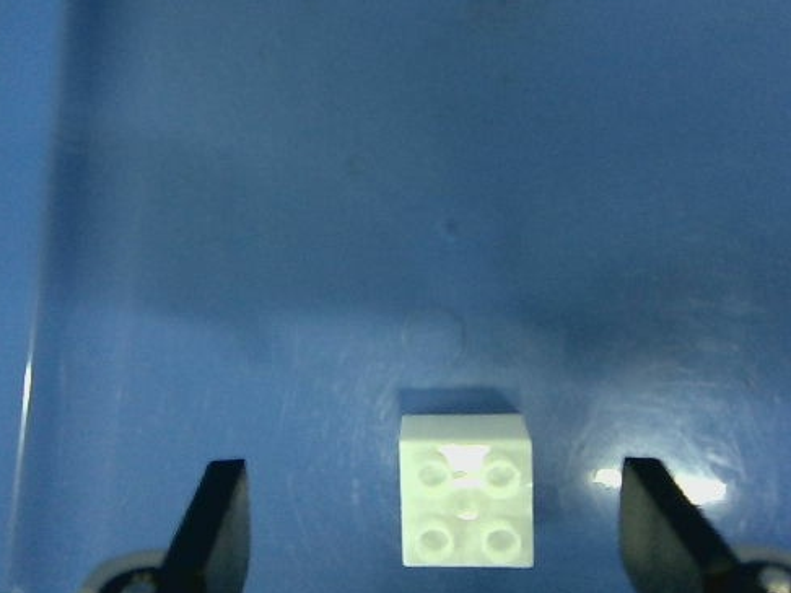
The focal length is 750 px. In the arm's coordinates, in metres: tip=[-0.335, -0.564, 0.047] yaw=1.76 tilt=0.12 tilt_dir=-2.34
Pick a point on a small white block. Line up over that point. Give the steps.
Small white block: pixel (466, 489)
Spot straight below the gripper: (438, 440)
Error right in the image ≈ 0.007 m
Error up in the image ≈ -0.012 m
Image right, in the arm's axes = (cos(yaw), sin(yaw)) = (cos(1.76), sin(1.76)) = (-0.188, 0.982)
Image up, in the arm's axes = (-sin(yaw), cos(yaw)) = (-0.982, -0.188)
Move = error right × image right + error up × image up = 0.007 × (-0.188, 0.982) + (-0.012) × (-0.982, -0.188) = (0.010, 0.009) m
Target = tip + move = (-0.335, -0.564) + (0.010, 0.009) = (-0.325, -0.555) m
Length of the move = √(0.010² + 0.009²) = 0.013 m
Lined up before moving (within 0.02 m)? 0.013 < 0.02, so yes
